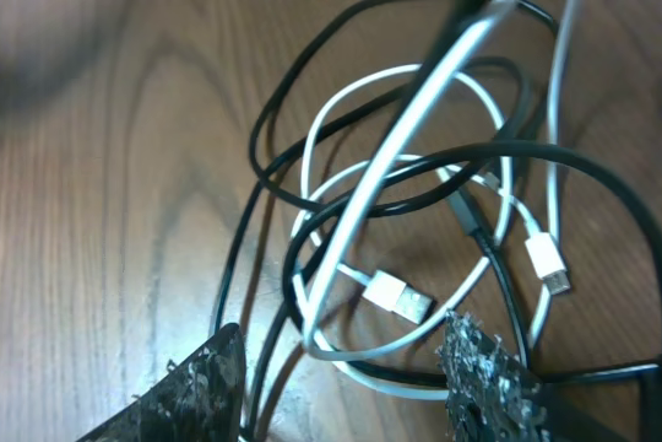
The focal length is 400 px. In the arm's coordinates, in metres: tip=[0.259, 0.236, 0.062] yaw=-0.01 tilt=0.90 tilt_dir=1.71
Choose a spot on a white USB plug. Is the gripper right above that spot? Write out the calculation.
White USB plug: at (392, 296)
Where the gripper would land: (365, 385)
Offset right in the picture ~ 0.013 m
Offset up in the picture ~ 0.034 m
Picture right, in the arm's axes = (cos(yaw), sin(yaw)) = (cos(-0.01), sin(-0.01)) = (1.000, -0.010)
Picture up, in the arm's axes = (-sin(yaw), cos(yaw)) = (0.010, 1.000)
Move = offset right * picture right + offset up * picture up = 0.013 * (1.000, -0.010) + 0.034 * (0.010, 1.000) = (0.013, 0.034) m
Goal = tip + move = (0.259, 0.236) + (0.013, 0.034) = (0.272, 0.270) m
Distance to move = sqrt(0.013**2 + 0.034**2) = 0.036 m
Lined up (within 0.02 m)? 0.036 >= 0.02, so no
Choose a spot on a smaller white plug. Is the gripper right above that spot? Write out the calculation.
Smaller white plug: at (548, 265)
Where the gripper would land: (365, 385)
Offset right in the picture ~ 0.074 m
Offset up in the picture ~ 0.042 m
Picture right, in the arm's axes = (cos(yaw), sin(yaw)) = (cos(-0.01), sin(-0.01)) = (1.000, -0.010)
Picture up, in the arm's axes = (-sin(yaw), cos(yaw)) = (0.010, 1.000)
Move = offset right * picture right + offset up * picture up = 0.074 * (1.000, -0.010) + 0.042 * (0.010, 1.000) = (0.074, 0.041) m
Goal = tip + move = (0.259, 0.236) + (0.074, 0.041) = (0.333, 0.277) m
Distance to move = sqrt(0.074**2 + 0.041**2) = 0.085 m
Lined up (within 0.02 m)? 0.085 >= 0.02, so no
